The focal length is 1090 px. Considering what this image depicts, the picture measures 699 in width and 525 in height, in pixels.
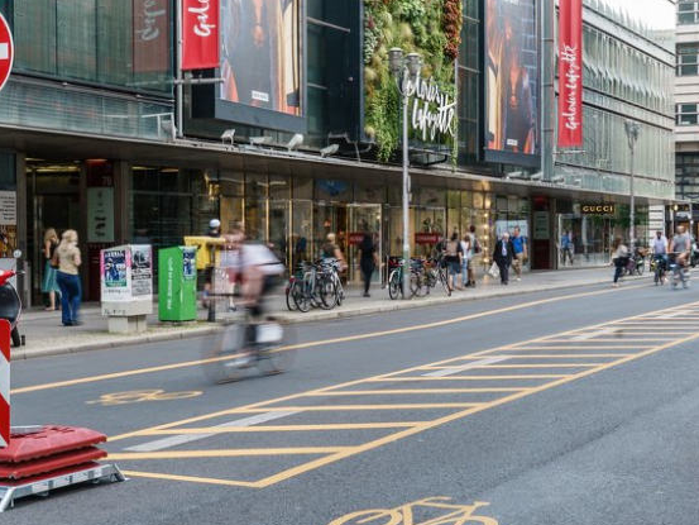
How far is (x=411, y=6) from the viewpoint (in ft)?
114

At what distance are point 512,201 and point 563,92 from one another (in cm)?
536

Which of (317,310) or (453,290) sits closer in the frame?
(317,310)

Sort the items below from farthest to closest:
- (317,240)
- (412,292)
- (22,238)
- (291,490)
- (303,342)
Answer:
(317,240), (412,292), (22,238), (303,342), (291,490)

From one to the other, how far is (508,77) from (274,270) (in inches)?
1265

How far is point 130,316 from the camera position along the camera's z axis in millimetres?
18572

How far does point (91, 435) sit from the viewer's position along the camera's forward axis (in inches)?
285

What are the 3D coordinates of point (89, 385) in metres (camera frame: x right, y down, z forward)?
(-2.90, 1.37, 12.29)

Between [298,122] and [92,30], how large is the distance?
23.7 feet

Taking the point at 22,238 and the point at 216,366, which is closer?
the point at 216,366

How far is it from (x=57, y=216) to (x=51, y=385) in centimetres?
1534

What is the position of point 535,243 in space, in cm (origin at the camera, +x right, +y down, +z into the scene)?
(901, -92, 5257)

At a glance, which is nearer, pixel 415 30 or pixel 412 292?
pixel 412 292

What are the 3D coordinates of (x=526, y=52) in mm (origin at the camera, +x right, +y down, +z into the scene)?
(7279, -8633, 44621)

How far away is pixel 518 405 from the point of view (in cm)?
1005

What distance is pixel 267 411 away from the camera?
9.99 m

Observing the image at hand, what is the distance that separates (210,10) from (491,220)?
78.1 ft

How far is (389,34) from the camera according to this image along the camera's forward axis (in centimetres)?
3396

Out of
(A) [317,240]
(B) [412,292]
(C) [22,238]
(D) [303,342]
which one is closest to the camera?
(D) [303,342]

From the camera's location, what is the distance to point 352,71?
107ft

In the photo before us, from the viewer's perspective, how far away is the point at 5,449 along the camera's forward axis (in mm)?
6840

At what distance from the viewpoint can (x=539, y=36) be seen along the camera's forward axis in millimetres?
46623

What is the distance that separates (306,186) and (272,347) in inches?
851
